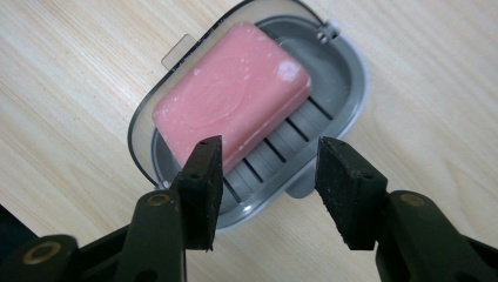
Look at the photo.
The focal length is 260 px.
### To head to the grey soap dish at 275,155, should the pink rectangular soap bar move down or up in the image?
down

### The pink rectangular soap bar narrower than 92 millimetres?
yep

